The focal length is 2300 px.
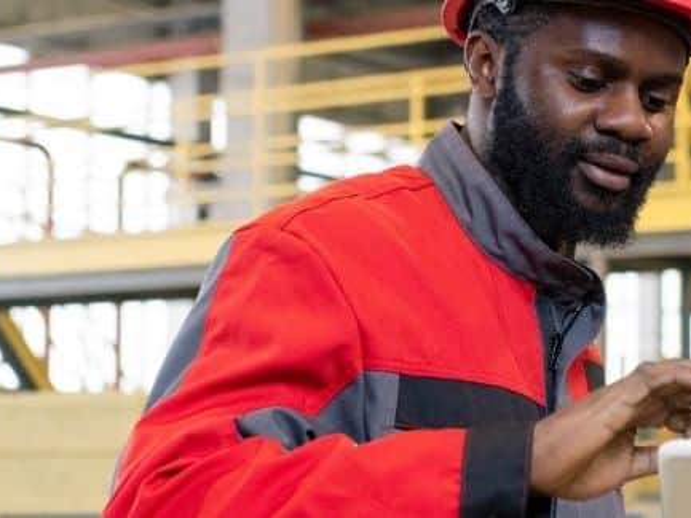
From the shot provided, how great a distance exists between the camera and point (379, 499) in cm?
203

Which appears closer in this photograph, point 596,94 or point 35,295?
point 596,94

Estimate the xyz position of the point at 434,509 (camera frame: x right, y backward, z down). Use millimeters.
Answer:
(79, -2023, 220)

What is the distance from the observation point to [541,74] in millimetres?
2435

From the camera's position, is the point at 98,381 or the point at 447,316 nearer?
the point at 447,316

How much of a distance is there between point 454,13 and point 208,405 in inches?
28.9

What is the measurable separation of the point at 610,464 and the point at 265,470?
0.99 feet

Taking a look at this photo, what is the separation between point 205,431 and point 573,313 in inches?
23.2

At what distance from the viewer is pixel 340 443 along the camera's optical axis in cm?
205

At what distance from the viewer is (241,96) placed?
14424mm

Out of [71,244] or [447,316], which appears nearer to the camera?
[447,316]

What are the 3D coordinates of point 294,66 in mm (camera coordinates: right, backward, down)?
(-417, -19020, -1590)

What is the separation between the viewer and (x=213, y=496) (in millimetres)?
2053

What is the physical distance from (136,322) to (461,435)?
30.8 meters

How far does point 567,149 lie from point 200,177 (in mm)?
26092

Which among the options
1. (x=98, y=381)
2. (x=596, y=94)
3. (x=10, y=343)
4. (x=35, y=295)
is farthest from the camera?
(x=98, y=381)

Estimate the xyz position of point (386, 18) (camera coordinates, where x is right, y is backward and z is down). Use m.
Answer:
(0.42, -22.96, -2.40)

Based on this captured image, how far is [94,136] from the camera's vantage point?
2968 centimetres

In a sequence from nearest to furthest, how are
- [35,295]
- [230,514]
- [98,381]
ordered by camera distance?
[230,514]
[35,295]
[98,381]

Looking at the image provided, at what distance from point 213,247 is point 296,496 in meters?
11.4

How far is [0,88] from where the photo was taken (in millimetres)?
28710

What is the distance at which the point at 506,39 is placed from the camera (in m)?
2.48

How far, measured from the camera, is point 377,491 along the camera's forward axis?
2026 mm
